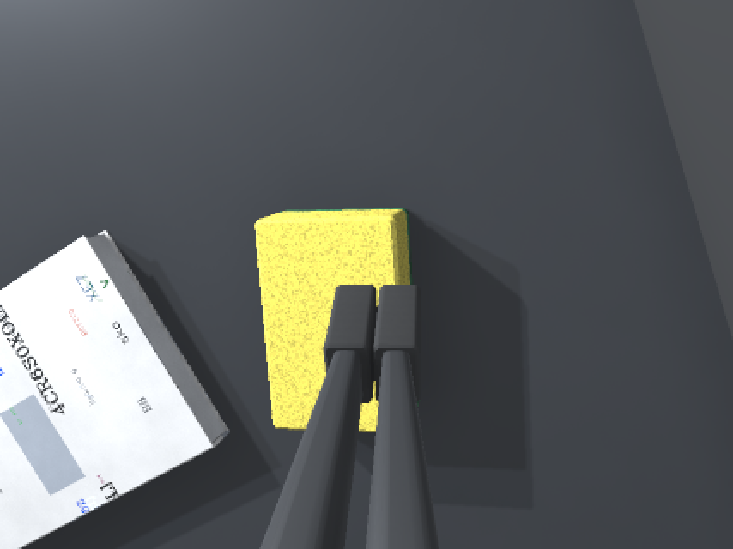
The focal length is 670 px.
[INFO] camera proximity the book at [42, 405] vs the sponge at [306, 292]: The sponge
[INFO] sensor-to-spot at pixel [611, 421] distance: 14 in
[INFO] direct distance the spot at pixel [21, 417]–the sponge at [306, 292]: 8 in
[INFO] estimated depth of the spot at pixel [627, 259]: 13 in
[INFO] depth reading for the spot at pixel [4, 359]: 17 in
